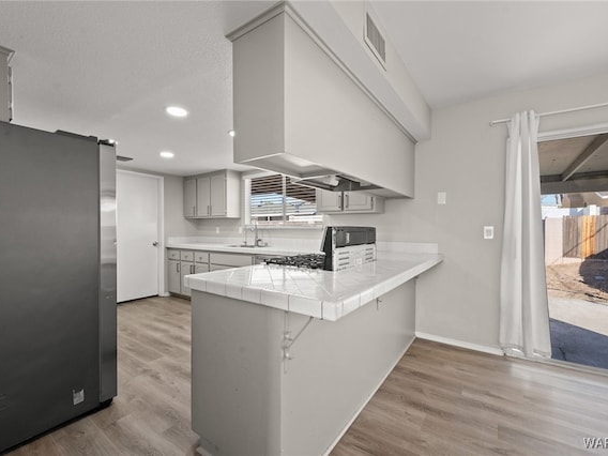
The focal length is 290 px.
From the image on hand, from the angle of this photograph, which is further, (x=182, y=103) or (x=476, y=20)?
(x=182, y=103)

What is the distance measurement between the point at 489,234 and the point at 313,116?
7.40 ft

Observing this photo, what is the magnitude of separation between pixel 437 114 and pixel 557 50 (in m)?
1.07

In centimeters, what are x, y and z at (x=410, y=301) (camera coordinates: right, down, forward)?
(111, 76, 300)

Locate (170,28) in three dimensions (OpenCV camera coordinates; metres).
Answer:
(-0.71, -1.06, 1.52)

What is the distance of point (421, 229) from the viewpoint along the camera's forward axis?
3105 mm

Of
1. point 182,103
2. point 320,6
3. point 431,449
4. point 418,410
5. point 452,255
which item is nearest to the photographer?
point 320,6

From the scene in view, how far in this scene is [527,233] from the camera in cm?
252

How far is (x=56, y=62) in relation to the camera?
1.78 m

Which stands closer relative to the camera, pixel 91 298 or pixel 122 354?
pixel 91 298

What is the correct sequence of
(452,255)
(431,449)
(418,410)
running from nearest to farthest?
(431,449), (418,410), (452,255)

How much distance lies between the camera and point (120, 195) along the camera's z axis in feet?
15.3

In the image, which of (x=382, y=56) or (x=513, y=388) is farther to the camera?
(x=513, y=388)

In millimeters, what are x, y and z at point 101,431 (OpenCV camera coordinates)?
(-1215, 1220, 1706)

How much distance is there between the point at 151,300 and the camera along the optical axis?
490 centimetres

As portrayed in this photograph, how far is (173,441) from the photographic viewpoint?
162cm

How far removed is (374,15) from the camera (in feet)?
5.32

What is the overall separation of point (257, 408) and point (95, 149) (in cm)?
185

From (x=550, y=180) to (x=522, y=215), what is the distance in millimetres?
439

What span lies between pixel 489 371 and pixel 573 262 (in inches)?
47.1

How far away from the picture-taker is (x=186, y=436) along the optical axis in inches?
65.6

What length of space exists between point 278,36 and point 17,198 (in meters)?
1.62

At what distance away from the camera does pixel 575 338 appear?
255cm
